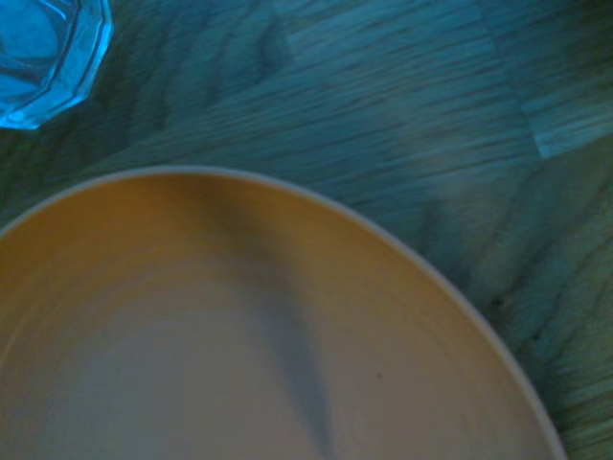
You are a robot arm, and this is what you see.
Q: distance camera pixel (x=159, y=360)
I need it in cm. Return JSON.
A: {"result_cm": 16.8}
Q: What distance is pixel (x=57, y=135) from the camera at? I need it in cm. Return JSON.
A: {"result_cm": 17.6}
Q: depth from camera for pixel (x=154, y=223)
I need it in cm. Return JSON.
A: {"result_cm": 15.9}
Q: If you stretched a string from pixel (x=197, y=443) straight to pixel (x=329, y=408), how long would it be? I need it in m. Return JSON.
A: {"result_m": 0.041}
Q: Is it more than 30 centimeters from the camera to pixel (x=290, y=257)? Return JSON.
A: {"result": false}
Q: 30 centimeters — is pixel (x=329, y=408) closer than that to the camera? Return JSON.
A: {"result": true}
